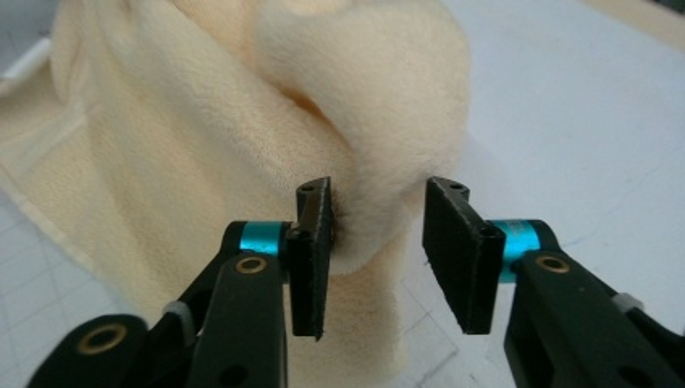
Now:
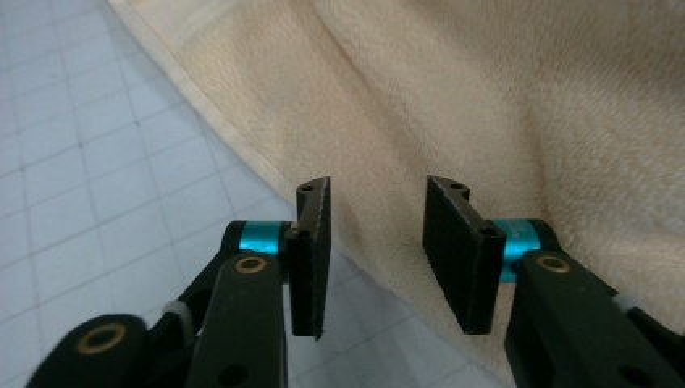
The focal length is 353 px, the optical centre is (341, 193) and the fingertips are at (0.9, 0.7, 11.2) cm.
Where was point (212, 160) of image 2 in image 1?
[45, 259]
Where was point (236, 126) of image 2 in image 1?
[64, 231]
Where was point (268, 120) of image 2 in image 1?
[85, 224]
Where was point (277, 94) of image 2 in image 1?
[93, 204]
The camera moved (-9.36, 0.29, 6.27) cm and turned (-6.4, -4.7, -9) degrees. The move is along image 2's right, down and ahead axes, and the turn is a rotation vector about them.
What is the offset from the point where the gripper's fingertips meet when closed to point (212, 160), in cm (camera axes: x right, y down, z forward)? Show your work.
Match in image 1: (45, 259)
Lens distortion: small
With the camera's turn undone = (45, 259) rotated by (6.4, 4.7, 9) degrees = (90, 175)
Parallax in x = 90 − 212 = -122 px
Pixels from centre = 90 − 341 = -251 px
Depth = (focal length × move right − pixels from centre × move ahead) ÷ parallax = (353 × (-9.36) − (-251) × 6.27) ÷ (-122) = (-3304.08 − (-1573.77)) ÷ (-122) = -1730.31 ÷ (-122) = 14.2 cm
Right of the camera = (x − centre x) × depth ÷ focal length = (212 − 341) × 14.2 ÷ 353 = -5.2 cm
Down from the camera = (y − centre y) × depth ÷ focal length = (160 − 193) × 14.2 ÷ 353 = -1.3 cm
Offset = (right, down, depth) − fingertips = (-5.2, -1.3, 14.2) − (0.9, 0.7, 11.2) = (-6.1, -2.0, 3.0) cm
Between the fingers? no
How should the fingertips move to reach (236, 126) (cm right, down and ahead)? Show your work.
Match in image 1: (64, 231)
Lens distortion: small
With the camera's turn undone = (64, 231) rotated by (6.4, 4.7, 9) degrees = (108, 151)
Parallax in x = 108 − 236 = -128 px
Pixels from centre = 108 − 341 = -233 px
Depth = (focal length × move right − pixels from centre × move ahead) ÷ parallax = (353 × (-9.36) − (-233) × 6.27) ÷ (-128) = (-3304.08 − (-1460.91)) ÷ (-128) = -1843.17 ÷ (-128) = 14.4 cm
Right of the camera = (x − centre x) × depth ÷ focal length = (236 − 341) × 14.4 ÷ 353 = -4.3 cm
Down from the camera = (y − centre y) × depth ÷ focal length = (126 − 193) × 14.4 ÷ 353 = -2.7 cm
Offset = (right, down, depth) − fingertips = (-4.3, -2.7, 14.4) − (0.9, 0.7, 11.2) = (-5.2, -3.4, 3.2) cm
Between the fingers? no
